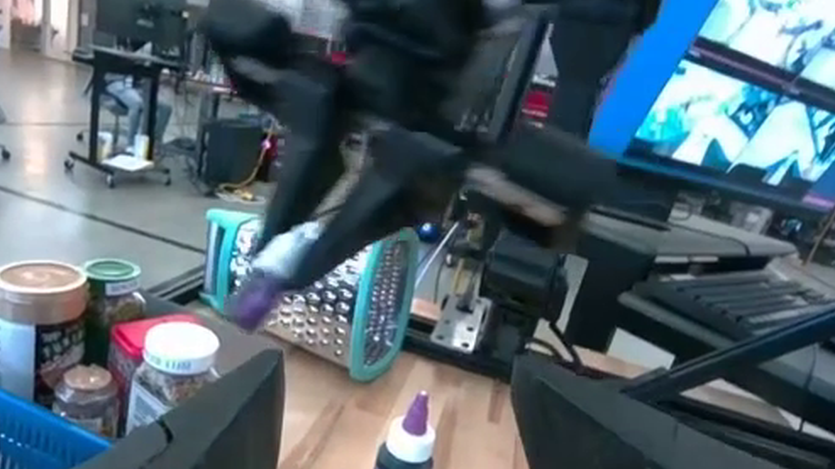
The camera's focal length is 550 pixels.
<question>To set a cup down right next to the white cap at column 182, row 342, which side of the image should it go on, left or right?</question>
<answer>left</answer>
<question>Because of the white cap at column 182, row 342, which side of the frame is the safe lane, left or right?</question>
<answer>right</answer>
